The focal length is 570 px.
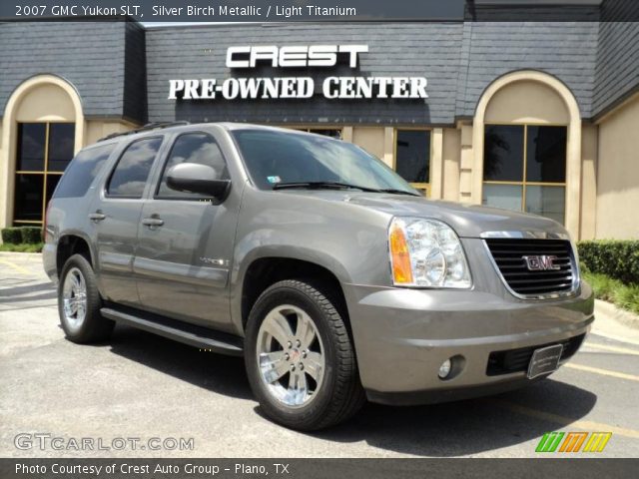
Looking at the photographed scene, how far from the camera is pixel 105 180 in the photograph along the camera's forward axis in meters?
5.29

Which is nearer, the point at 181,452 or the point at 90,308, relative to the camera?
the point at 181,452

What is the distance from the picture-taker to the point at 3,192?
19797 mm

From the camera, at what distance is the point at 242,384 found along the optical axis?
4.30 meters

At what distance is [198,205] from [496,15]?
1590 cm

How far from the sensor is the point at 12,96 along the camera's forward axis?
19703mm

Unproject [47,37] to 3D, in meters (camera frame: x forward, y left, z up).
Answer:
(19.73, 9.46, 7.03)

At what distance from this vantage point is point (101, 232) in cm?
503

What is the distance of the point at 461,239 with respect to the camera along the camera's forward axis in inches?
121

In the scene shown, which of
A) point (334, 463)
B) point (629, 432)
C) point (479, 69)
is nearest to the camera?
point (334, 463)

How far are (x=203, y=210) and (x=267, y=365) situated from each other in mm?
1221

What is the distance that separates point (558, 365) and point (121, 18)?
19379 mm

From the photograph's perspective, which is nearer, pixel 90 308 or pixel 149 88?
pixel 90 308

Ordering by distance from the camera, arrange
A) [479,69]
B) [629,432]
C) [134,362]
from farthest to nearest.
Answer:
[479,69] → [134,362] → [629,432]

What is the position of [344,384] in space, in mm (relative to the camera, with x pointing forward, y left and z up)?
(3051, -137, -781)

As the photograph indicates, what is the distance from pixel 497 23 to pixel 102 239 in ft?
50.8

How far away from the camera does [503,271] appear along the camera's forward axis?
3137mm

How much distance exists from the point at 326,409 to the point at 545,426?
4.75 feet

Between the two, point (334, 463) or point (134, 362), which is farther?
point (134, 362)

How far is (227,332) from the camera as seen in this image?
12.9 ft

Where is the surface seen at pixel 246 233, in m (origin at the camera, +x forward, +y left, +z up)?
(3.67, 0.47, 0.04)

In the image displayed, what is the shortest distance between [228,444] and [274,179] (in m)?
1.75

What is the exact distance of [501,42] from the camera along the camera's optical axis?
1695cm
